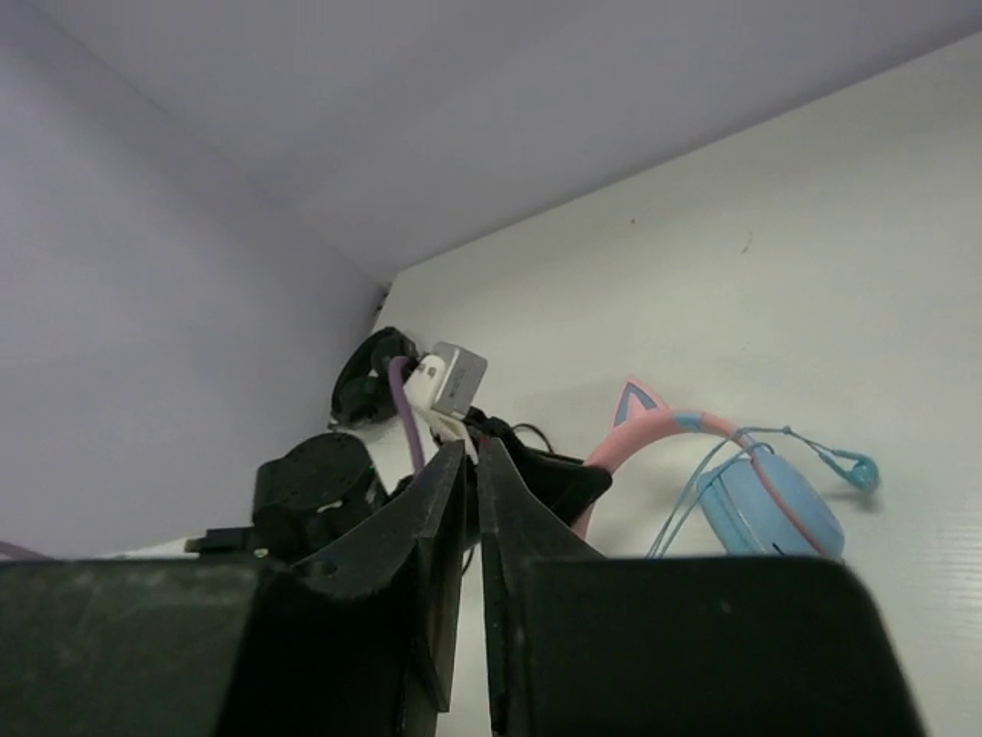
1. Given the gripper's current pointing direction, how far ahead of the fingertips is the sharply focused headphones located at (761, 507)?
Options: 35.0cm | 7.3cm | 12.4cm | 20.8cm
7.3cm
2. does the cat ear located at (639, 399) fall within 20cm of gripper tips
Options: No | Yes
No
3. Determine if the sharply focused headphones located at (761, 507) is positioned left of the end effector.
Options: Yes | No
No
